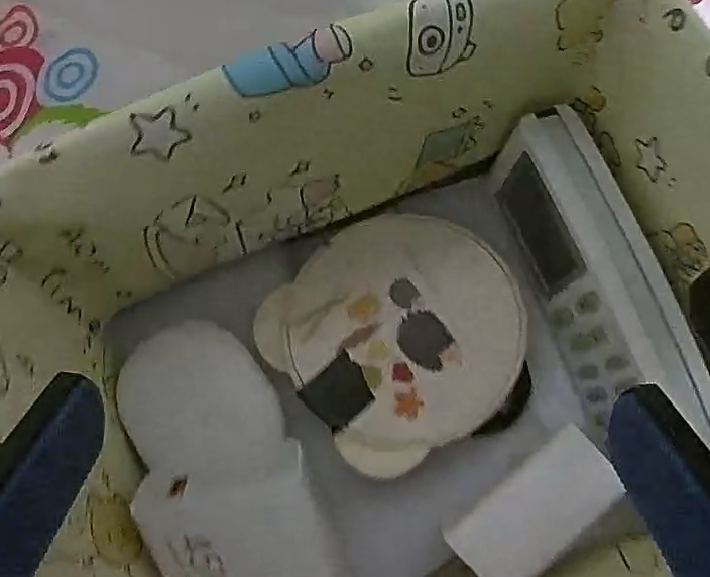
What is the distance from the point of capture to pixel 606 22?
0.15 metres

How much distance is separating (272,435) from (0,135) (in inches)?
7.12

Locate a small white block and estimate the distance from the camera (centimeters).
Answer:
(534,509), 15.3 centimeters

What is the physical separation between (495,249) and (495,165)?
0.093 ft

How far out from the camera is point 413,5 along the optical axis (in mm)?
127

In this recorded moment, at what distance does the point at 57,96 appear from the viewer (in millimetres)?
240

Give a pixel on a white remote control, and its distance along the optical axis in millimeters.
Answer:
(569,267), 175 millimeters

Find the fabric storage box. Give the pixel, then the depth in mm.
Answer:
(246, 146), 141 mm

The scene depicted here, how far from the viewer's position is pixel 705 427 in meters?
0.15

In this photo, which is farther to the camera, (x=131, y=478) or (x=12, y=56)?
(x=12, y=56)

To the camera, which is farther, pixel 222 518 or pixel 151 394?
pixel 151 394

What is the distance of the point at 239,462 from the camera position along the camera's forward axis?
0.578ft

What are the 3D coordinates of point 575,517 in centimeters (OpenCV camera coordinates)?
(5.8, 6.3, 15.1)

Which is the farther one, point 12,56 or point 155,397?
point 12,56

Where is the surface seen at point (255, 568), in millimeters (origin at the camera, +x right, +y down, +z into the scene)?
(-25, 74, 150)

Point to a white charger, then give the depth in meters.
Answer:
(246, 550), 0.149 meters

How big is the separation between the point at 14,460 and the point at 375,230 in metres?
0.14

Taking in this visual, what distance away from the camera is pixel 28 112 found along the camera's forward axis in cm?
23.9

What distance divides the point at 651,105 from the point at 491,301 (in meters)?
0.08

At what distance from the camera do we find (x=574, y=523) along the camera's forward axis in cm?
15.1

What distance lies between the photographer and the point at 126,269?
0.570ft

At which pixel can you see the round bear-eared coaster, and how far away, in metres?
(397, 338), 0.188 metres
